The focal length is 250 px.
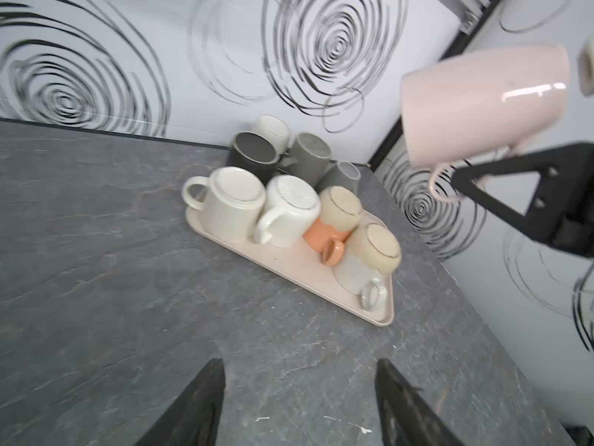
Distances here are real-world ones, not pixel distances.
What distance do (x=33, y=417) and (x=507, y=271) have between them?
78.5 cm

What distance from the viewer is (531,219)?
183 mm

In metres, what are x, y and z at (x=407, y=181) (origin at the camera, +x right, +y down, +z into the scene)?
(0.338, -0.118, 0.763)

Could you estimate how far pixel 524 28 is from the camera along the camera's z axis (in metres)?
0.53

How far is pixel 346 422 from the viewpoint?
0.30m

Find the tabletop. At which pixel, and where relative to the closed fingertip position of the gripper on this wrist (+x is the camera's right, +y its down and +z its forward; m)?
(80, 270), offset (-0.249, -0.001, 0.196)

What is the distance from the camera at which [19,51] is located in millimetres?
363

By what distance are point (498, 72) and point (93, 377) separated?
419 millimetres

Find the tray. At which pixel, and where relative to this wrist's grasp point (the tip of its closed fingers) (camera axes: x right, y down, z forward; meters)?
(293, 276), offset (-0.006, 0.029, 0.312)

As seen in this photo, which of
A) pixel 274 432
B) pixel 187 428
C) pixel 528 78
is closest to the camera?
pixel 187 428

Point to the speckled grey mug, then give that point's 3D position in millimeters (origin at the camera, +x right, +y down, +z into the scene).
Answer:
[377, 247], at (126, 36, 387)

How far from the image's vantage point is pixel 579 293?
1.537ft

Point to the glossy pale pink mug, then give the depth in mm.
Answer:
[481,104], 185 mm

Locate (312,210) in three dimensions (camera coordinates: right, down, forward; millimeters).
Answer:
(25, -17, 392)

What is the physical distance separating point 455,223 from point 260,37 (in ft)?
2.00

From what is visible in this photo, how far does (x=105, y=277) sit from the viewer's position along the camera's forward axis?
0.968 ft

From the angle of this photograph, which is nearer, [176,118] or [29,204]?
[29,204]

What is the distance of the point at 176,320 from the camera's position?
29.7 centimetres

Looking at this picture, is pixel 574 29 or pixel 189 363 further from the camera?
pixel 574 29

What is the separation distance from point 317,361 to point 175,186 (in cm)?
34.0

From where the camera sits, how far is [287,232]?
40.4 cm
